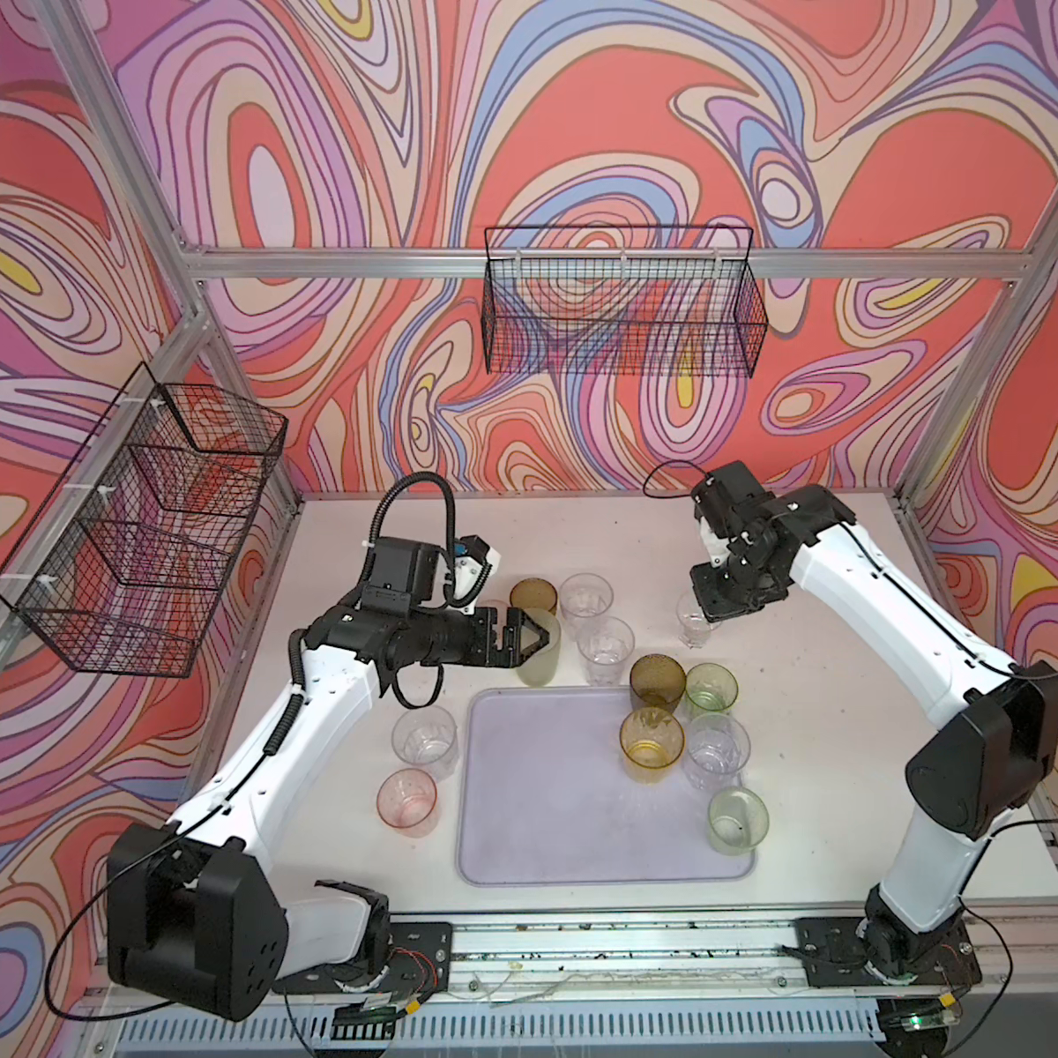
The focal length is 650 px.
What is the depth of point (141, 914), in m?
0.405
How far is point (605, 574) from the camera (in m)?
1.004
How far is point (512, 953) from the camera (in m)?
0.767
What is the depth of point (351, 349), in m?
1.037
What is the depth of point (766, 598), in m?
0.749
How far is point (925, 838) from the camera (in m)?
0.581
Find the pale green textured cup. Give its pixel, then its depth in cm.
(738, 816), 84.7 cm
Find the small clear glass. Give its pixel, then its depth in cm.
(677, 822), 85.6 cm
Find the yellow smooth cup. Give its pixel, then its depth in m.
(651, 740), 0.916 m
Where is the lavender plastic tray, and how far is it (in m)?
(548, 794), 0.870 m
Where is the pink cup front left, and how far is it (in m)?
(407, 800), 0.860 m
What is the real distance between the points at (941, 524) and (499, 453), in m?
0.822
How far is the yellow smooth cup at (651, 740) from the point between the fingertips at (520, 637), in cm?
26.2
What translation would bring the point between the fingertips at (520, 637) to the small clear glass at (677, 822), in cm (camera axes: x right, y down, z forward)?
20.4, 25.0, 5.2
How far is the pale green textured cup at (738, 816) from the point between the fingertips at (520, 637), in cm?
37.3
